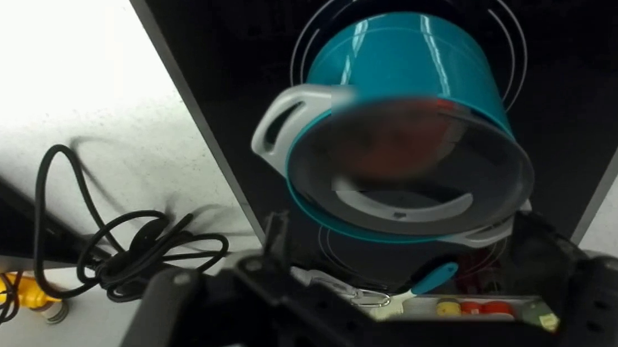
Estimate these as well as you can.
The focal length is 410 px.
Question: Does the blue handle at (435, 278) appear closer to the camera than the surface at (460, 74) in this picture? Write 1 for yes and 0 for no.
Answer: 0

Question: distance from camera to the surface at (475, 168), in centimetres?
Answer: 18.2

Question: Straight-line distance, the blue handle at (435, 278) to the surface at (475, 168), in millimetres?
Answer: 269

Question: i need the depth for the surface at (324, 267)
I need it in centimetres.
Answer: 45.6

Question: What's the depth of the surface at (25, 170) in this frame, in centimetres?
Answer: 38.4

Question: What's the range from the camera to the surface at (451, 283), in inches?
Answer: 17.8

